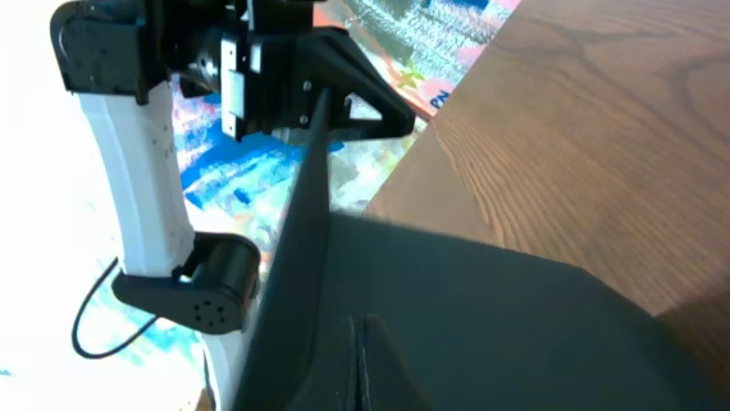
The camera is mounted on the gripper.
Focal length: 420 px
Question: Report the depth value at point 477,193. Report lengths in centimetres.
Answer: 62.3cm

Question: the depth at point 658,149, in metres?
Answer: 0.382m

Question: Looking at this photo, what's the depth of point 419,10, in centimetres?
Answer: 110.8cm

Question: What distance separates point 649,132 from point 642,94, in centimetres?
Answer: 5.9cm

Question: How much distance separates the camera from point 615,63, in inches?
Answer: 19.4in

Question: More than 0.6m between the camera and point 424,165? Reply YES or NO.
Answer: YES

